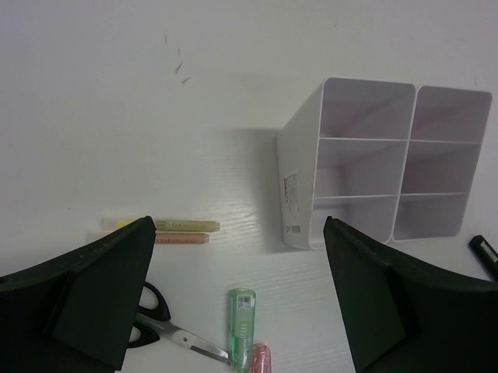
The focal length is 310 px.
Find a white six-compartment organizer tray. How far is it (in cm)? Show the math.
Position in the image: (379, 155)
Endpoints: (278, 159), (473, 175)
Span in the image = √((473 - 278)² + (175 - 159)²) = 196 px
True span ≈ 21.4 cm
Distance = focal length × true span / span in the image = 310 × 21.4 / 196 = 33.8 cm
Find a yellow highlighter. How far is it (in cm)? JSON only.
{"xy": [110, 224], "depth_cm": 31.2}
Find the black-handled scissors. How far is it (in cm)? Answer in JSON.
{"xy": [154, 325], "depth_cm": 30.3}
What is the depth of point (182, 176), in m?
0.342
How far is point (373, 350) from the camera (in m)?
0.092
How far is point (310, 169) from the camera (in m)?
0.281
